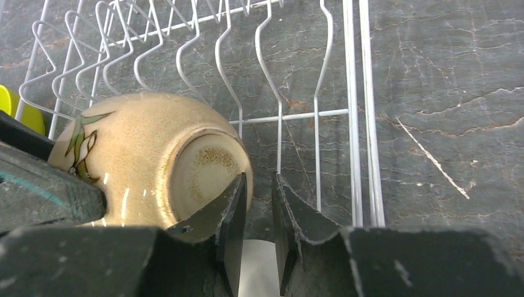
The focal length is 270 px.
the tan bowl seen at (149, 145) side relative to gripper (left/right): Left.
